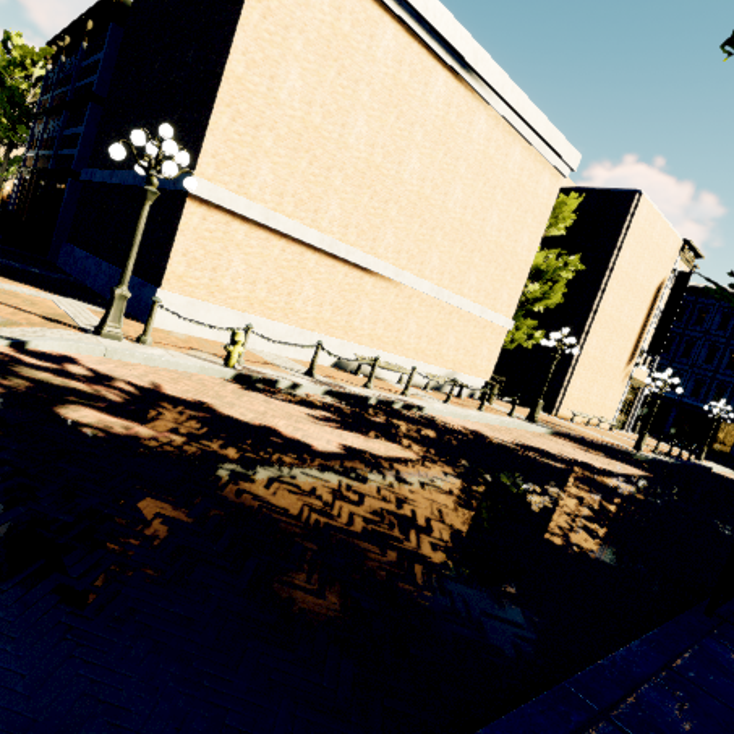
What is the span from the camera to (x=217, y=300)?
12.6 m

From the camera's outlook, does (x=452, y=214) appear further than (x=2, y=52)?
No

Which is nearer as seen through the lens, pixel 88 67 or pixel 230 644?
pixel 230 644

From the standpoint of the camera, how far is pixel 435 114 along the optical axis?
51.1 ft

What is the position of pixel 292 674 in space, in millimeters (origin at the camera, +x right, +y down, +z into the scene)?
(-396, 1606, 2706)

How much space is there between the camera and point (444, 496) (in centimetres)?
683

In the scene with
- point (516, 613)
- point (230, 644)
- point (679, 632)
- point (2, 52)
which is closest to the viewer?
point (230, 644)

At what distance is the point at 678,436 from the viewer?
152 ft

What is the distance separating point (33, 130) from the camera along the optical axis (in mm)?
25727

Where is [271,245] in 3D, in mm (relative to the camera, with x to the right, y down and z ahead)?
(-2483, -3143, 13192)

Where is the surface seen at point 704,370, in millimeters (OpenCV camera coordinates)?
(28645, 200, 45793)

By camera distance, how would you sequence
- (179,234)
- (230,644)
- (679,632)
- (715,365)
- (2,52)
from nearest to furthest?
(230,644) < (679,632) < (179,234) < (2,52) < (715,365)

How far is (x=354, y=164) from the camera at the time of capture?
46.5 ft

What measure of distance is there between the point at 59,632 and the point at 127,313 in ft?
36.0

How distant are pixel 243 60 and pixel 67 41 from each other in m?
18.3

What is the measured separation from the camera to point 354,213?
14.6 m

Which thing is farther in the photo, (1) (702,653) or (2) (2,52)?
(2) (2,52)

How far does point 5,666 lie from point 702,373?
174ft

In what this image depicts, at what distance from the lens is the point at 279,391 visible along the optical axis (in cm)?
993

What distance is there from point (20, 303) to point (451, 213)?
12.9 meters

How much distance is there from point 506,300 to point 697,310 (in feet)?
115

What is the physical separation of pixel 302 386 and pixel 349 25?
9214 mm

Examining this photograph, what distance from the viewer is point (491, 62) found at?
52.9 ft
